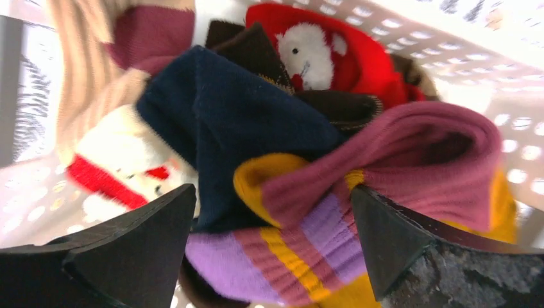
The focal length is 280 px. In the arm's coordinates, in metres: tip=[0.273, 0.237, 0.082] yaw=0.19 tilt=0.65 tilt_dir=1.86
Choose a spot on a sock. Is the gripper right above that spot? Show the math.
Sock: at (106, 28)
Spot straight below the gripper: (273, 191)
Offset right in the picture ≈ -0.088 m
Offset up in the picture ≈ 0.085 m
Picture right, in the arm's axes = (cos(yaw), sin(yaw)) = (cos(0.19), sin(0.19)) = (0.982, 0.189)
Picture up, in the arm's axes = (-sin(yaw), cos(yaw)) = (-0.189, 0.982)
Move = offset right × picture right + offset up × picture up = -0.088 × (0.982, 0.189) + 0.085 × (-0.189, 0.982) = (-0.102, 0.067) m
Target = tip + move = (0.273, 0.237) + (-0.102, 0.067) = (0.171, 0.304) m
Length of the move = √((-0.102)² + 0.067²) = 0.122 m
Lined up (within 0.02 m)? 0.122 ≥ 0.02, so no
